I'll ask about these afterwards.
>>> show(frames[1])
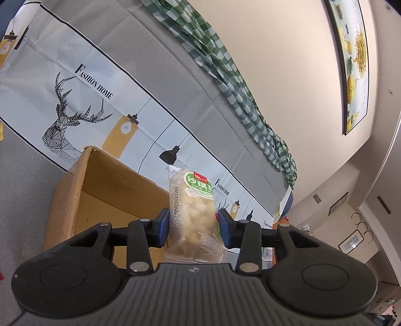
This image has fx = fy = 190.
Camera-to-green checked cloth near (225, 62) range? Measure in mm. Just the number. 548
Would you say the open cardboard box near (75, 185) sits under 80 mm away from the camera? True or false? False
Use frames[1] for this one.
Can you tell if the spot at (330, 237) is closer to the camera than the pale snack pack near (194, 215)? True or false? False
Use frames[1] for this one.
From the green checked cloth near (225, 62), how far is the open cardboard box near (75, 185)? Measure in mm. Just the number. 573
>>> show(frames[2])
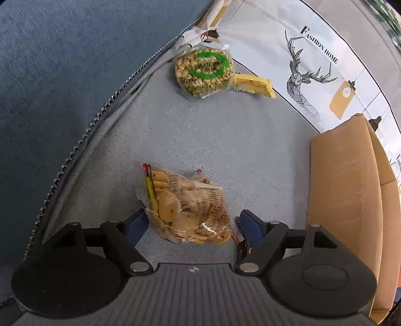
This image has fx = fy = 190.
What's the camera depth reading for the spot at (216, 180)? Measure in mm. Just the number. 208
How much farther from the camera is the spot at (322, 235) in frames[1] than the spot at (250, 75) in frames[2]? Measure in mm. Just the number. 3287
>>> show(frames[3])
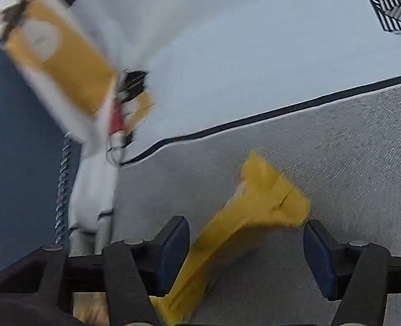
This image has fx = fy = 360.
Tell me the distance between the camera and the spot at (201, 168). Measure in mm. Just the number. 234
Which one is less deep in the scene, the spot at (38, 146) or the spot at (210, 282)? spot at (210, 282)
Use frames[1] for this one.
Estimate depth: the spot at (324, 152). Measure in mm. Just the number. 1358
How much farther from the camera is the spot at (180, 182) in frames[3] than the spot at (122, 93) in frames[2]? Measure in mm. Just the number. 63
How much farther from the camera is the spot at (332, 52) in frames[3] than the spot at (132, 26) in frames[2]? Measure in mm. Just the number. 102
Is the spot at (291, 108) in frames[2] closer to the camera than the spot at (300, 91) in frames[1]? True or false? True
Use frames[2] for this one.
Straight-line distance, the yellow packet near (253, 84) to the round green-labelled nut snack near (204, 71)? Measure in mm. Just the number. 87
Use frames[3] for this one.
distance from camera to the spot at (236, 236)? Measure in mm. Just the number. 159
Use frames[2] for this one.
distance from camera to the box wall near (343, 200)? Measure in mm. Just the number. 198
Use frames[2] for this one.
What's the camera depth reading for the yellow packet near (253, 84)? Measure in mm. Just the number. 258
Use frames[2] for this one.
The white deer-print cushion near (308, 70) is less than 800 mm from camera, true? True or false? True
